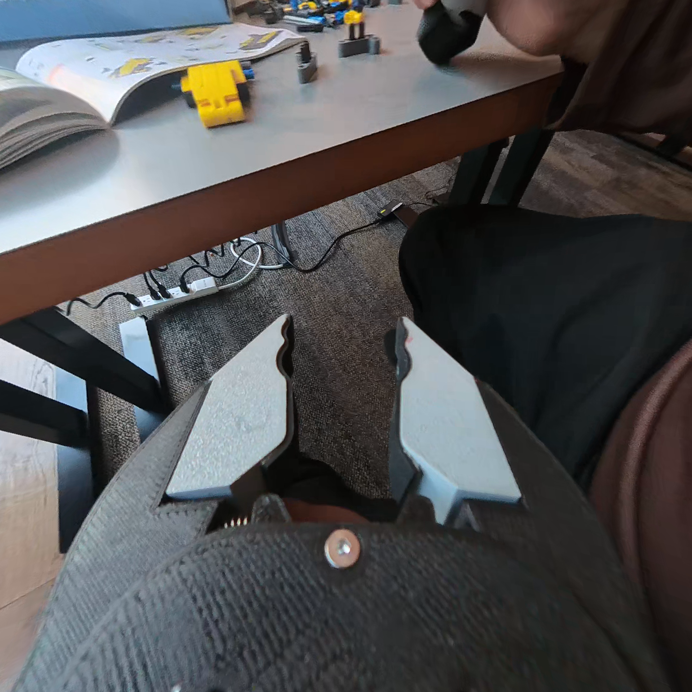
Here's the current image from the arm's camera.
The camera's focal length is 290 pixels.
Operator: the depth at the spot at column 8, row 411?
Robot: 57 centimeters
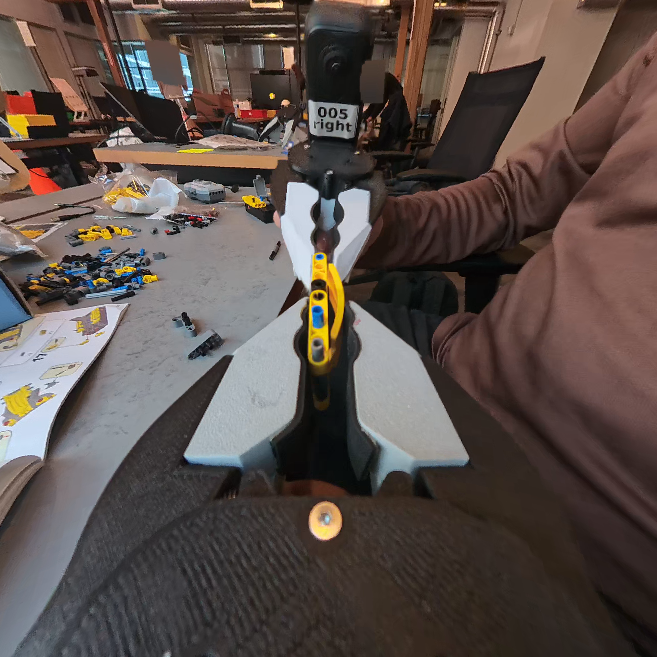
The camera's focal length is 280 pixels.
Operator: the depth at the black chair located at column 483, row 117?
Robot: 107 centimeters
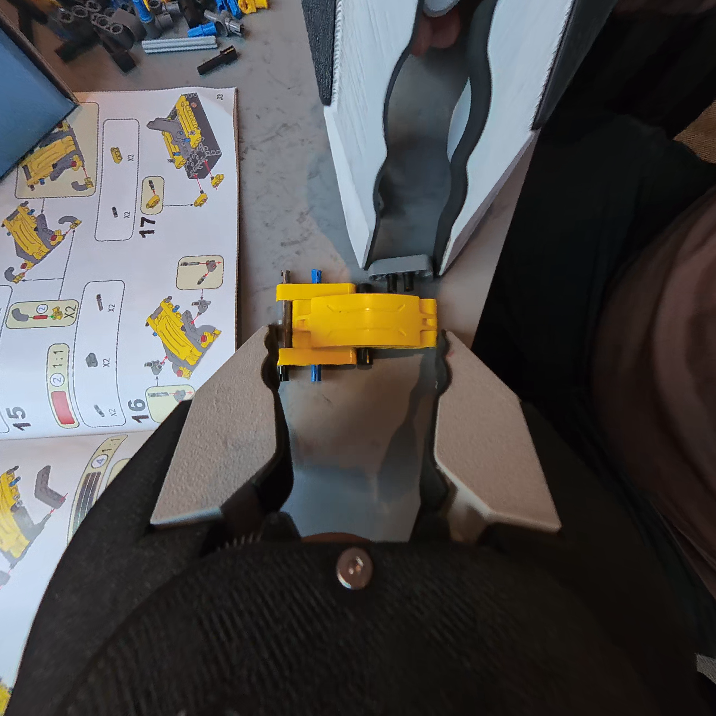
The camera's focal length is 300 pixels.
Operator: the depth at the yellow brick assembly located at column 356, row 321?
Robot: 14 centimeters
